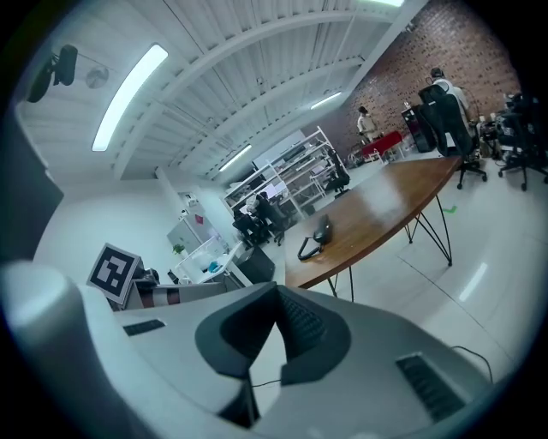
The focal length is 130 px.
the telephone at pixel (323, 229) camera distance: 50 cm
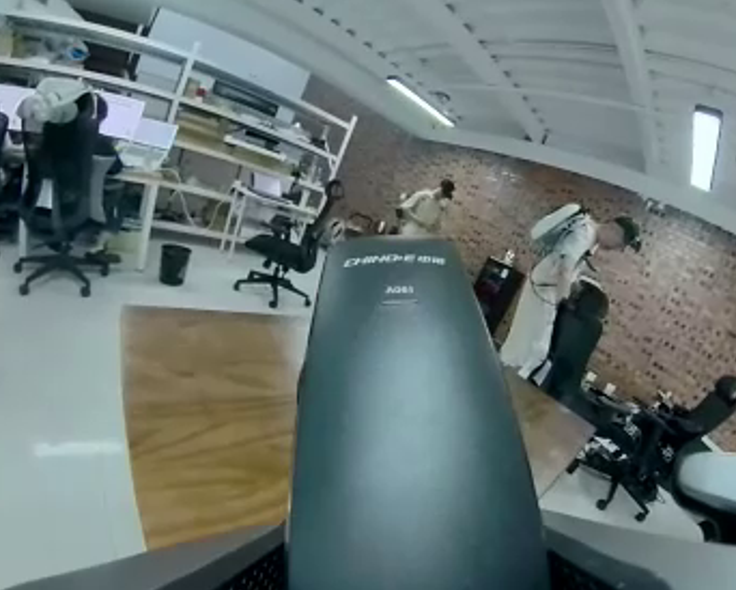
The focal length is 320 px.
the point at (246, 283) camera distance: 255 cm
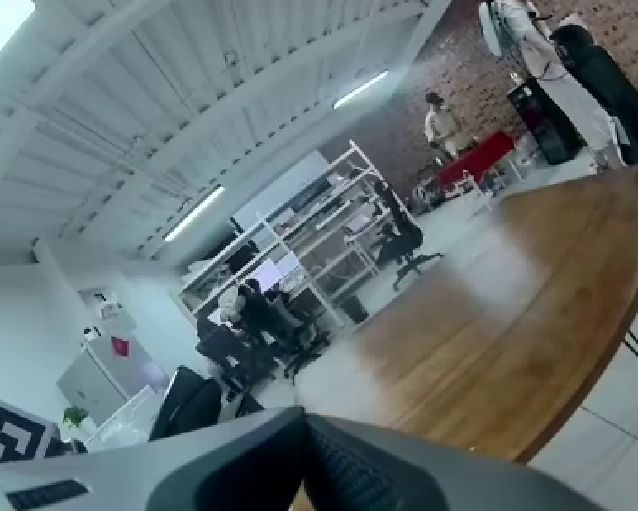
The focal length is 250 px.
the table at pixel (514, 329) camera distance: 30 cm
